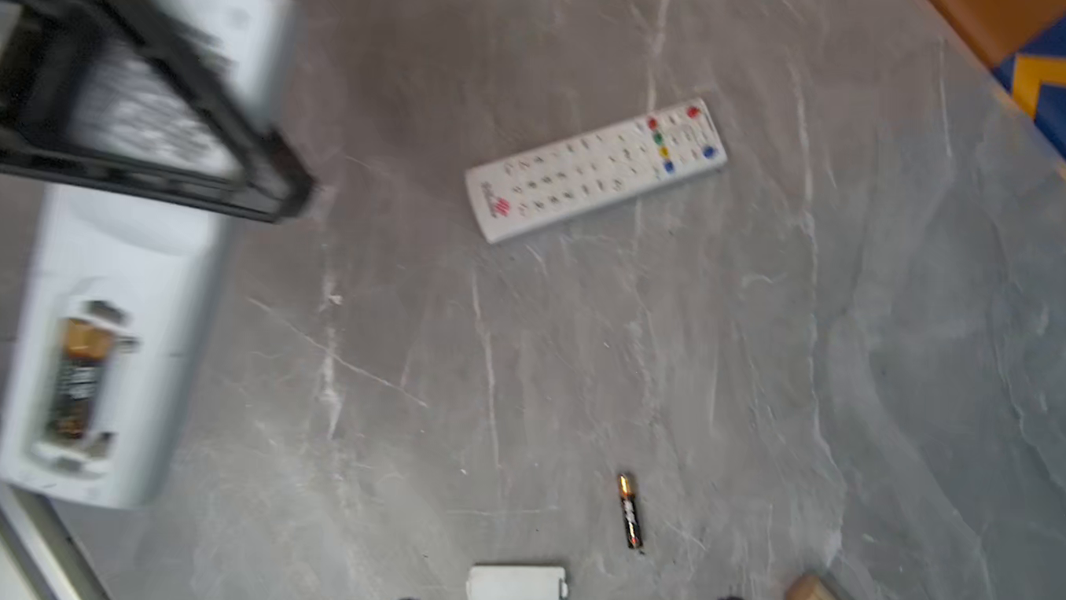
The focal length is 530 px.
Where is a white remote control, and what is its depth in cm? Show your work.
Location: (537, 189)
Opposite edges: (473, 208), (716, 132)
Apparent size = sqrt((716 - 473)^2 + (208 - 132)^2) = 255 px
True size: about 18.1 cm
Distance from the camera = focal length * true size / apparent size = 530 * 18.1 / 255 = 37.6 cm
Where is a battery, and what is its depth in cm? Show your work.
Location: (86, 340)
Opposite edges: (70, 441), (92, 322)
Apparent size = sqrt((92 - 70)^2 + (441 - 322)^2) = 121 px
True size: about 4.2 cm
Distance from the camera = focal length * true size / apparent size = 530 * 4.2 / 121 = 18.4 cm
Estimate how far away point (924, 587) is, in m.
0.361
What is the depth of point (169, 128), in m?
0.158
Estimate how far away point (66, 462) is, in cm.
18.3
